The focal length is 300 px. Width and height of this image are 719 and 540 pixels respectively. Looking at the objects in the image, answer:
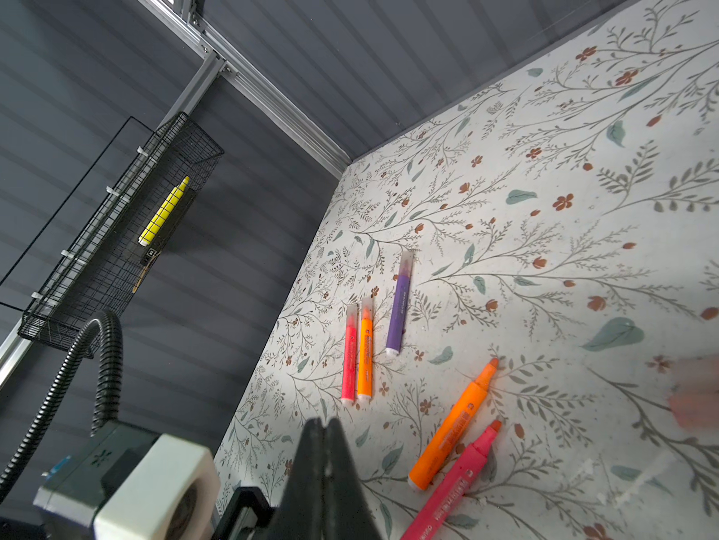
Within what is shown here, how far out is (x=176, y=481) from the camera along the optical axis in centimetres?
9.2

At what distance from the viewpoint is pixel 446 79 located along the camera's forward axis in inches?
21.26

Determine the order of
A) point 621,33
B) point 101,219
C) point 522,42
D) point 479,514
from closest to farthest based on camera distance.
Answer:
point 479,514 < point 621,33 < point 522,42 < point 101,219

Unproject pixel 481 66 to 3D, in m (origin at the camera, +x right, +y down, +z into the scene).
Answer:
(0.192, -0.303, 0.502)

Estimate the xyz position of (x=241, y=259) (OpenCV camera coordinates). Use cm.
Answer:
(-26.8, -2.3, 65.3)

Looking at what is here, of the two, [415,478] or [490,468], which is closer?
[490,468]

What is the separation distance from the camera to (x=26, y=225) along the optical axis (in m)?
0.437

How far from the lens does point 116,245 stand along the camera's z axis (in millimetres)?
510

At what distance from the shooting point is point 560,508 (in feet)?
0.668

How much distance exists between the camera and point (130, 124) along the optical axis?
0.529 meters

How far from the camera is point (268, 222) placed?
0.696 metres

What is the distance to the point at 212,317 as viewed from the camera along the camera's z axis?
61.0 cm

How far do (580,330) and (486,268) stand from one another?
99 mm

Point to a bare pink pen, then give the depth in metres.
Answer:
[453,486], 0.240 metres

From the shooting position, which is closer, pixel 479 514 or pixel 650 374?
pixel 650 374

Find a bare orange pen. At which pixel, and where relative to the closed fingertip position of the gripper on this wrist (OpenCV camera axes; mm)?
(455, 426), offset (88, 70, 165)

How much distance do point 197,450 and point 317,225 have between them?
2.283 feet

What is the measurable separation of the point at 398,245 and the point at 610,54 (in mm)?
290

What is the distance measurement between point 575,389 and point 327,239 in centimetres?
49.3
